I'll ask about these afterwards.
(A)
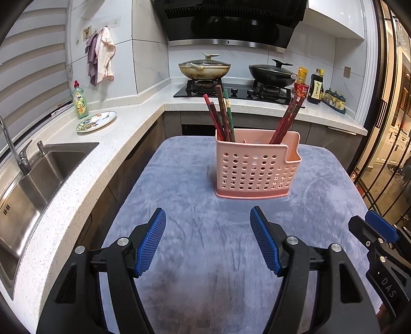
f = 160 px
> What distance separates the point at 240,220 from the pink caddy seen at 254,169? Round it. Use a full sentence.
The direct distance between the point at 240,220 and the pink caddy seen at 254,169 works out to 11 cm.
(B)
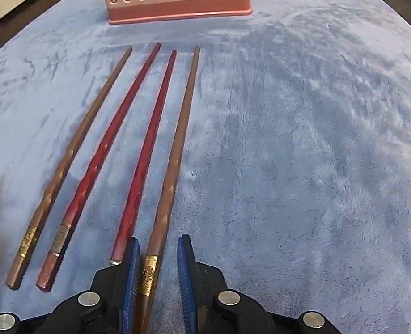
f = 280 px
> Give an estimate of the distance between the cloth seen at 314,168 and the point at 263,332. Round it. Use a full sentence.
As the crow flies, the cloth seen at 314,168 to the point at 263,332 is 11 cm.
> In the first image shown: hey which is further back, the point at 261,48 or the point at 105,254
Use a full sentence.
Depth comparison of the point at 261,48 and the point at 105,254: the farther is the point at 261,48.
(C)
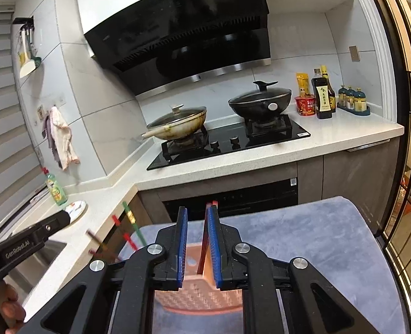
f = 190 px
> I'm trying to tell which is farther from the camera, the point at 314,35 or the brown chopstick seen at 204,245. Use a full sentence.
Of the point at 314,35 and the brown chopstick seen at 204,245, the one with the larger depth is the point at 314,35.
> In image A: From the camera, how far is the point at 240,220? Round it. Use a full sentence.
The estimated depth of the point at 240,220 from the camera is 32 cm.
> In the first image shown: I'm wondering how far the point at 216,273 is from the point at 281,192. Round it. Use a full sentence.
The direct distance between the point at 281,192 and the point at 216,273 works out to 24 cm.
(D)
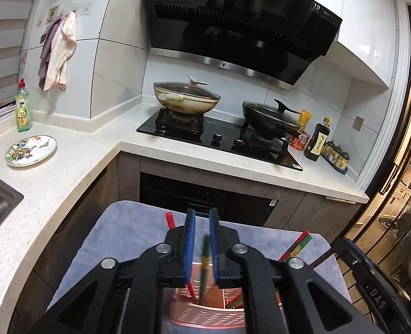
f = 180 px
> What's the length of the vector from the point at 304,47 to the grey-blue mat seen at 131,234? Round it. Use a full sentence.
As the crow flies, the point at 304,47 to the grey-blue mat seen at 131,234 is 104 cm.
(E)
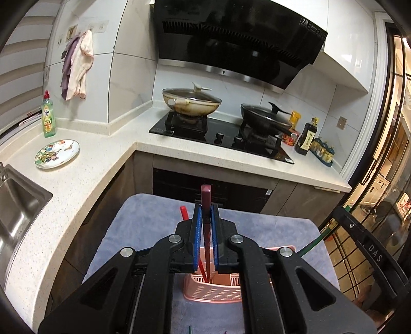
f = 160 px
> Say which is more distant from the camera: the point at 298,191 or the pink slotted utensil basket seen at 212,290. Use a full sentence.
Seen from the camera, of the point at 298,191 and the pink slotted utensil basket seen at 212,290 the further one is the point at 298,191.
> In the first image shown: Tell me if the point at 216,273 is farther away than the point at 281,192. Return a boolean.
False
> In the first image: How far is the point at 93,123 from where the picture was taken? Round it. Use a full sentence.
Relative to the camera, the point at 93,123 sits at a depth of 55 cm.
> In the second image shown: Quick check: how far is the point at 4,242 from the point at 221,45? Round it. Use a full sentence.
The actual distance between the point at 4,242 and the point at 221,45 is close to 24 cm.
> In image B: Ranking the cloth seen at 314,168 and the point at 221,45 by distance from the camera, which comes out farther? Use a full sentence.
From the camera's viewpoint, the farther of the cloth seen at 314,168 and the point at 221,45 is the point at 221,45.
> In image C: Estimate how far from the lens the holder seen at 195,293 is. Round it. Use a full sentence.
The z-distance from the camera to the holder seen at 195,293 is 24 cm.
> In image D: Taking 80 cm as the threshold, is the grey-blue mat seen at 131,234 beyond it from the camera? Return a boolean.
False
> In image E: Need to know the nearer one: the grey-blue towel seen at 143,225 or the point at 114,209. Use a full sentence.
Between the point at 114,209 and the grey-blue towel seen at 143,225, the nearer to the camera turns out to be the grey-blue towel seen at 143,225.
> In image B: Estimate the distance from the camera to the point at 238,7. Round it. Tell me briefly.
The point at 238,7 sits 29 cm from the camera.
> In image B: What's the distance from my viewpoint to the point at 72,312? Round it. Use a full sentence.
The point at 72,312 appears at a camera distance of 6 cm.
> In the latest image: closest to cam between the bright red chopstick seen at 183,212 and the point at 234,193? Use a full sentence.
Of the bright red chopstick seen at 183,212 and the point at 234,193, nearest the camera position is the bright red chopstick seen at 183,212.
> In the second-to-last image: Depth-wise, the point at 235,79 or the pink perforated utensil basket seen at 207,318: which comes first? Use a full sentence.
Measured from the camera, the closer of the point at 235,79 and the pink perforated utensil basket seen at 207,318 is the pink perforated utensil basket seen at 207,318.
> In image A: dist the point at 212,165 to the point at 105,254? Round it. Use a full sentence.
A straight line from the point at 212,165 to the point at 105,254 would be 40 cm long.
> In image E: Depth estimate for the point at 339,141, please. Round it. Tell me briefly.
The point at 339,141 is at a depth of 89 cm.
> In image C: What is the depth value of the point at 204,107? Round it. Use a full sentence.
The distance from the camera to the point at 204,107 is 93 cm.
